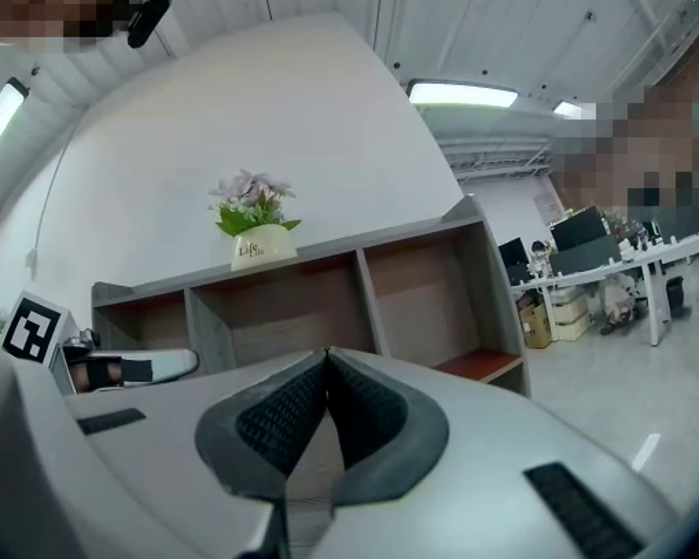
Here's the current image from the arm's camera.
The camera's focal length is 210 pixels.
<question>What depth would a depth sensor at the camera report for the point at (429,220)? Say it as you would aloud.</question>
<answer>Nineteen inches</answer>
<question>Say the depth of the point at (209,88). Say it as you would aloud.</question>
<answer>Twenty inches</answer>
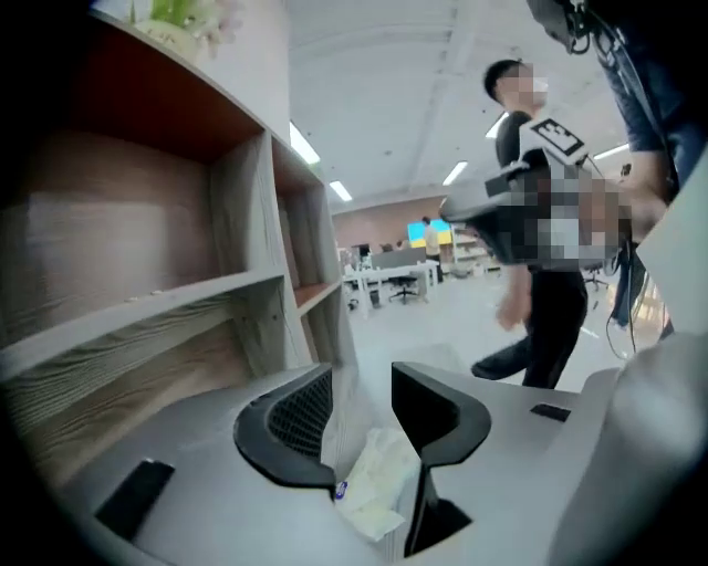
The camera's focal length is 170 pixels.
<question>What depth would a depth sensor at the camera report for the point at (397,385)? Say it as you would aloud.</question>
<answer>Three inches</answer>
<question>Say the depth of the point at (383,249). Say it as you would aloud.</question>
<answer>One hundred thirty-nine inches</answer>
